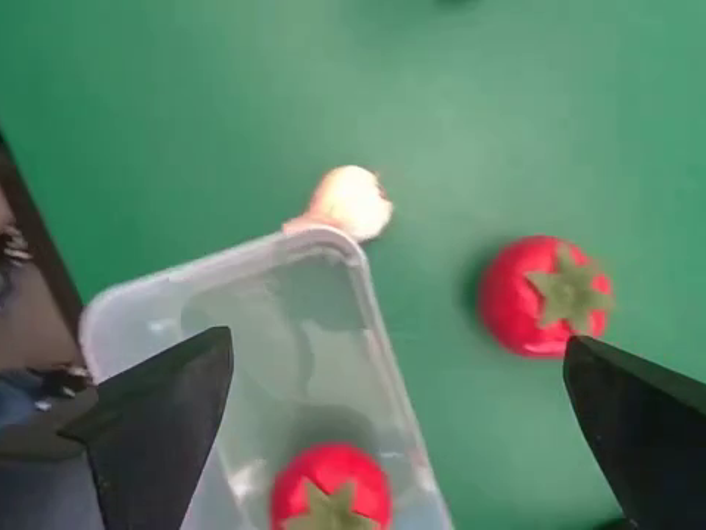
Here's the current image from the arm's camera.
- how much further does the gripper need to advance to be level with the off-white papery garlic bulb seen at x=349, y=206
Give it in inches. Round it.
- Approx. 6 in.
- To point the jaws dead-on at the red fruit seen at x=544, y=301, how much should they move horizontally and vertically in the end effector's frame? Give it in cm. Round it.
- Move 8 cm right and 4 cm down.
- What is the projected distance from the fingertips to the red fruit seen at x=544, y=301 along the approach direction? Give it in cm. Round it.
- 12 cm forward.
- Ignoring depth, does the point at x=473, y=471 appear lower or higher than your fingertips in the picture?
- In the picture, the point at x=473, y=471 appears lower than the fingertips.
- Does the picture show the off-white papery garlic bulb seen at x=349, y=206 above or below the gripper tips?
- In the picture, the off-white papery garlic bulb seen at x=349, y=206 is above the gripper tips.
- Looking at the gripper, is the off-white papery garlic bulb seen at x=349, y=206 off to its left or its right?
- Left, no doubt.
